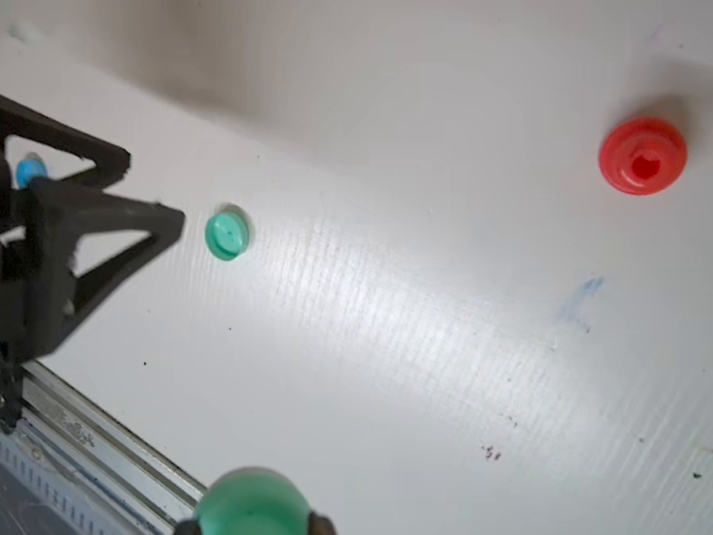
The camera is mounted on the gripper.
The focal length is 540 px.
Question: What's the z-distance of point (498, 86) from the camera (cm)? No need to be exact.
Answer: About 23 centimetres.

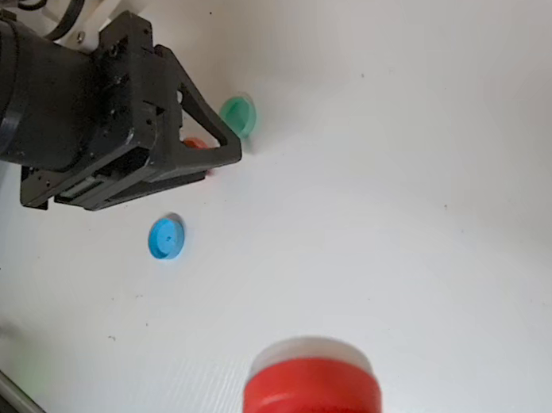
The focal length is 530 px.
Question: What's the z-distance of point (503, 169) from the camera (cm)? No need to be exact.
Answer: About 26 centimetres.

